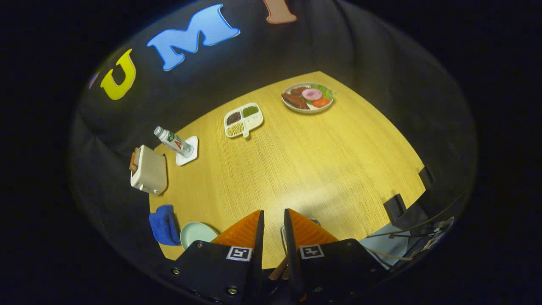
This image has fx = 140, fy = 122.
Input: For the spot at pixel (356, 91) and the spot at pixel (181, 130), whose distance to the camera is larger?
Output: the spot at pixel (181, 130)
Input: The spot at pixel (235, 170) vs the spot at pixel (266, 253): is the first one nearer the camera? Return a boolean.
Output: false
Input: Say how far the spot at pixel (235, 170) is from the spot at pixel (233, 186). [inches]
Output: 2.2 inches
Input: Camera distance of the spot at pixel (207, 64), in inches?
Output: 15.6 inches
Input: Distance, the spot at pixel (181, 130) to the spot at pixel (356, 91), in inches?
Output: 36.7 inches
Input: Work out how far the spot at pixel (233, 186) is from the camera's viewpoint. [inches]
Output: 15.1 inches
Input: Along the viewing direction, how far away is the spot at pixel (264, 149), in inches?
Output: 16.6 inches
